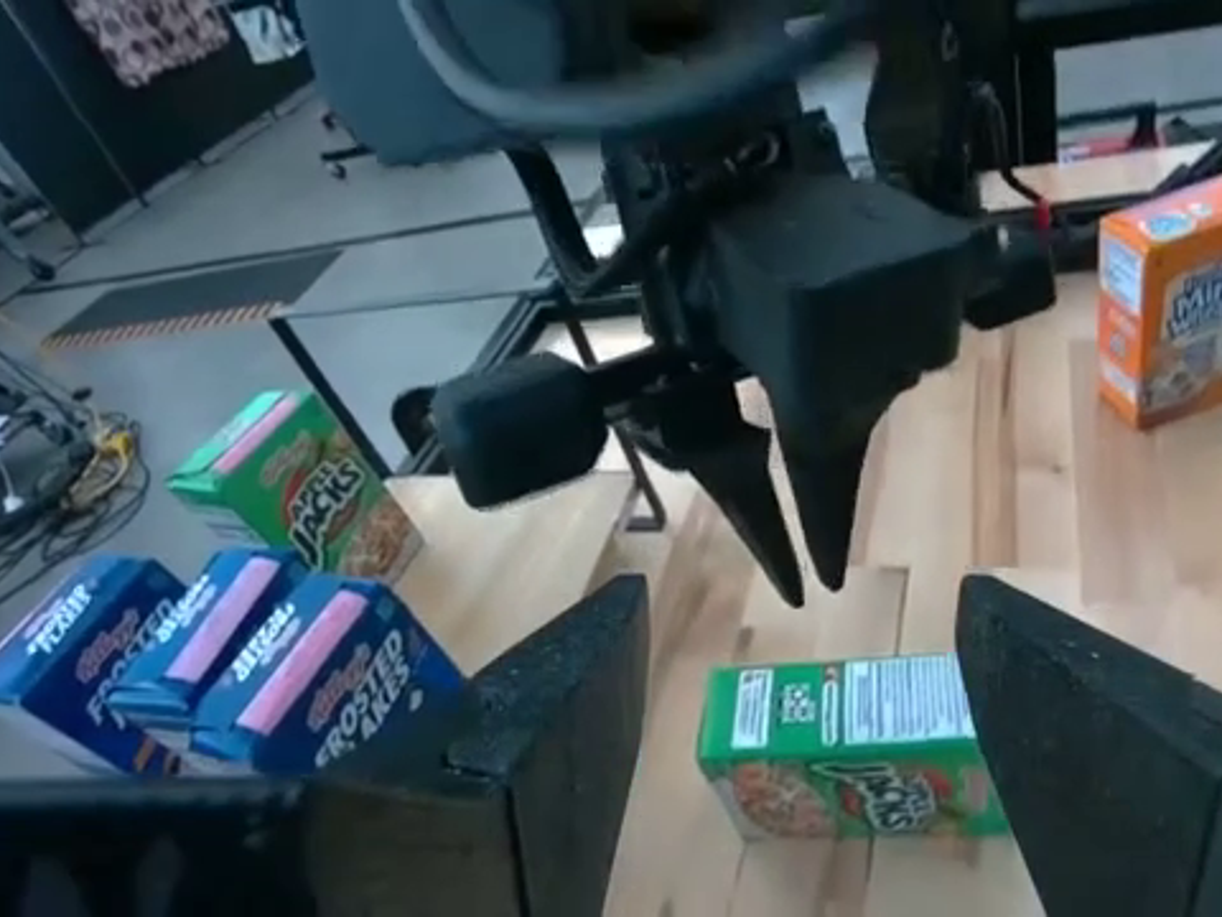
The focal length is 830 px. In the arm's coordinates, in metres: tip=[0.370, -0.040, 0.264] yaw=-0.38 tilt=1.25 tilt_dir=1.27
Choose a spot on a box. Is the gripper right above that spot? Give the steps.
Box: pixel (851, 747)
Where the gripper would land: below the picture
Error right in the picture ~ -0.011 m
Error up in the picture ~ 0.099 m
Picture right, in the arm's axes = (cos(yaw), sin(yaw)) = (cos(-0.38), sin(-0.38)) = (0.929, -0.371)
Picture up, in the arm's axes = (-sin(yaw), cos(yaw)) = (0.371, 0.929)
Move = error right * picture right + error up * picture up = -0.011 * (0.929, -0.371) + 0.099 * (0.371, 0.929) = (0.027, 0.096) m
New position = tip + move = (0.370, -0.040) + (0.027, 0.096) = (0.397, 0.056) m
Distance to move = sqrt(0.027**2 + 0.096**2) = 0.100 m
Lined up (within 0.02 m)? 0.100 >= 0.02, so no
